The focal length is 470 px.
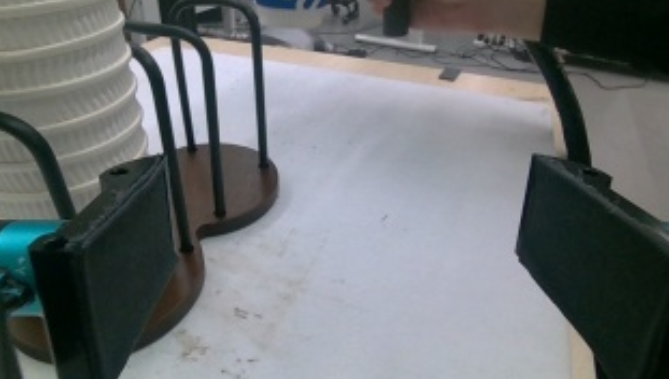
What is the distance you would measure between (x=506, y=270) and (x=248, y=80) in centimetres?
36.7

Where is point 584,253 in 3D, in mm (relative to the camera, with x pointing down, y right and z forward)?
(11, 44, 85)

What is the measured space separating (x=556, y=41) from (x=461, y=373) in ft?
0.938

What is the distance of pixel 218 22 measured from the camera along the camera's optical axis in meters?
2.815

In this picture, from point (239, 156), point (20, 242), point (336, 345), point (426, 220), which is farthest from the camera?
point (239, 156)

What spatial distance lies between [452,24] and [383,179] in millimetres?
154

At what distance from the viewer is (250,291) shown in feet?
0.863

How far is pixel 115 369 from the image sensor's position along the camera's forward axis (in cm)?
7.4

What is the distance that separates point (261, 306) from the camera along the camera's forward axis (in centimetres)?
25.4

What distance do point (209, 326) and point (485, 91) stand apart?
41.9cm

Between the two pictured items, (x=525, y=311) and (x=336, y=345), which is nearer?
(x=336, y=345)

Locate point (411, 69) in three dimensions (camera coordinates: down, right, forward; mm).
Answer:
(-154, 98, 602)

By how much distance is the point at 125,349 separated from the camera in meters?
0.078

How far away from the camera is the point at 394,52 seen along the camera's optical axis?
2661 millimetres

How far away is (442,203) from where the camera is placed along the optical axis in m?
0.344

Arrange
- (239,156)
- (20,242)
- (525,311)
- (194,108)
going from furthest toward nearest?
(194,108), (239,156), (525,311), (20,242)

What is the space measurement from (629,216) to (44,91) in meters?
0.180

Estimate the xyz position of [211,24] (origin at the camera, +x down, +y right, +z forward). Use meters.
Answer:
(-1.017, -0.759, 2.807)

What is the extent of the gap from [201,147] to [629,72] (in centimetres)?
279.8

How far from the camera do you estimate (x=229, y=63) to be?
22.99 inches

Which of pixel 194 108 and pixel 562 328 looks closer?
pixel 562 328

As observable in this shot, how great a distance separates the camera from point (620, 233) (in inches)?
3.00

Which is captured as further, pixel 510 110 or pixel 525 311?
pixel 510 110
